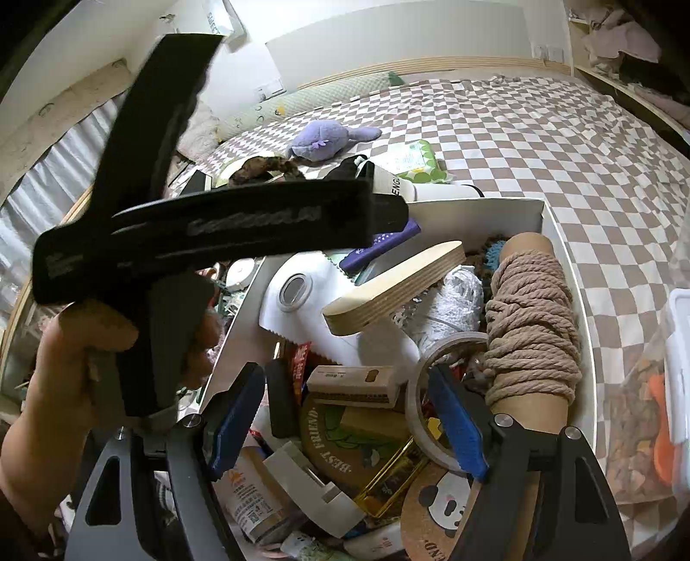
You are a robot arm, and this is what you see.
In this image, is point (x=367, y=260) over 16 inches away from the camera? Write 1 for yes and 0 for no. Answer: 0
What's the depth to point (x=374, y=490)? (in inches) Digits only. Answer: 4.7
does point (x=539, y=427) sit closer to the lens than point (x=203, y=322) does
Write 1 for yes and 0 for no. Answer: 1
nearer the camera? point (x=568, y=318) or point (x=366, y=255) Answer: point (x=568, y=318)
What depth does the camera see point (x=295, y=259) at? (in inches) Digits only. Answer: 9.2
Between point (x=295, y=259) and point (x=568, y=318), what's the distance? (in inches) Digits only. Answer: 8.3
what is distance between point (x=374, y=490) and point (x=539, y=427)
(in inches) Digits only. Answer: 3.7
